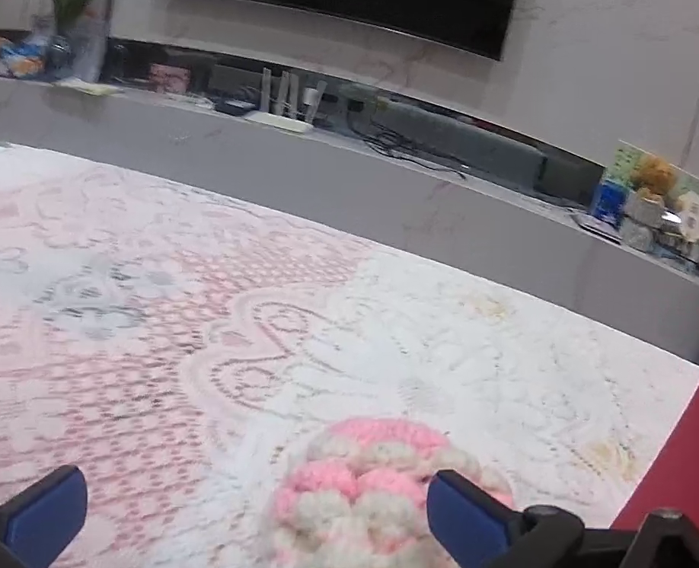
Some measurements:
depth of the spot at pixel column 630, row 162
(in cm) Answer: 165.0 centimeters.
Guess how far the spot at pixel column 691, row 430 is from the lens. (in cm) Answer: 14.6 centimeters.
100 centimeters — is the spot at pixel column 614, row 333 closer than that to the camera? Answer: Yes.
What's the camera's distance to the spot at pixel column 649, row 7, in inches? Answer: 58.7 inches.
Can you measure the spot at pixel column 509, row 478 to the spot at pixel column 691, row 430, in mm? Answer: 115 millimeters.
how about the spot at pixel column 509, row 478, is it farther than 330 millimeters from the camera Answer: No.
